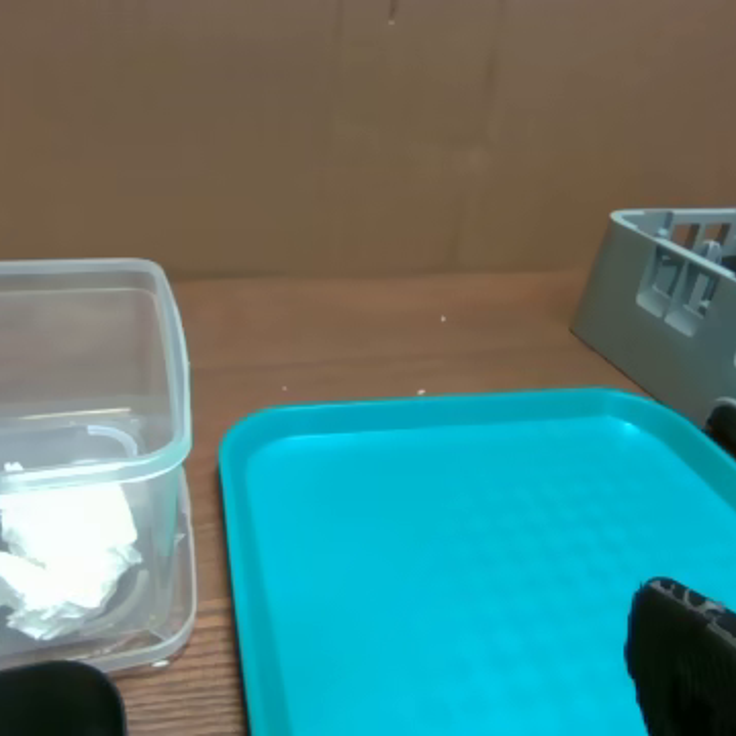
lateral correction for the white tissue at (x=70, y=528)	8 cm to the left
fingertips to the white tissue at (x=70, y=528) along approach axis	11 cm
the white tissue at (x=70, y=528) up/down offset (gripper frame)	8 cm down
